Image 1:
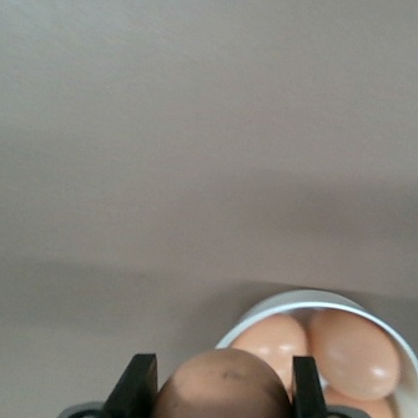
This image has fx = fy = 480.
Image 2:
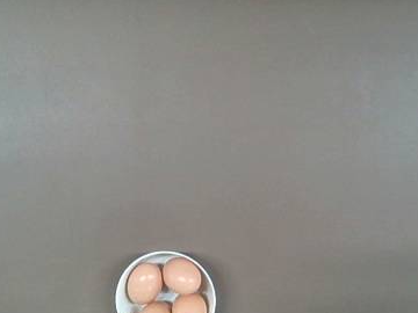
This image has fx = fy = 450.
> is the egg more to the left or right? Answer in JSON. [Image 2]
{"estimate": "left"}
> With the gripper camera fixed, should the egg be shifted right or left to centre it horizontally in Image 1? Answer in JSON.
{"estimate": "left"}
